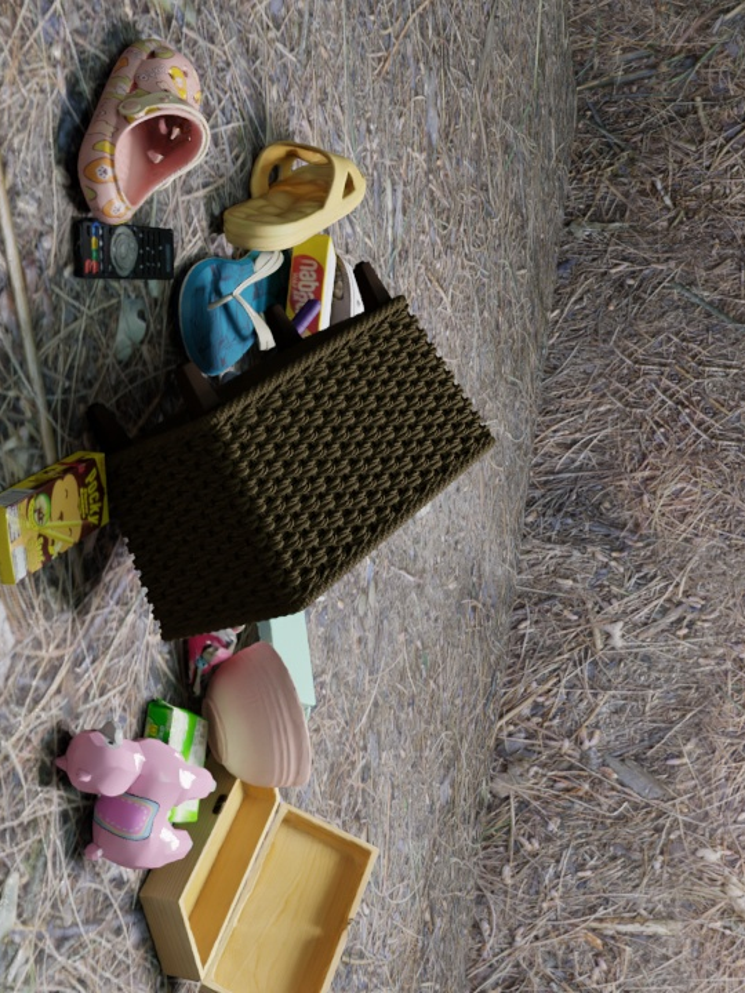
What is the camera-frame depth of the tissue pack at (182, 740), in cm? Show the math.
Edge pixels: (175, 706), (175, 824)
True size across the view: about 11.3 cm
Size in the image = 824 - 706 = 118 px
Focal length: about 1270 px
Distance = focal length * true size / size in the image = 1270 * 11.3 / 118 = 121.6 cm
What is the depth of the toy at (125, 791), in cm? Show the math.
Edge pixels: (69, 782), (216, 782)
True size across the view: about 12.4 cm
Size in the image = 216 - 69 = 147 px
Distance = focal length * true size / size in the image = 1270 * 12.4 / 147 = 107.1 cm
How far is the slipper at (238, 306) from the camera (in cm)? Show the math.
Edge pixels: (217, 256), (217, 376)
True size across the view: about 12.2 cm
Size in the image = 376 - 256 = 120 px
Distance = focal length * true size / size in the image = 1270 * 12.2 / 120 = 129.1 cm
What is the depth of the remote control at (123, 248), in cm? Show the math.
Edge pixels: (72, 247), (174, 249)
True size across the view: about 8.5 cm
Size in the image = sqrt((174 - 72)^2 + (249 - 247)^2) = 102 px
Distance = focal length * true size / size in the image = 1270 * 8.5 / 102 = 105.8 cm
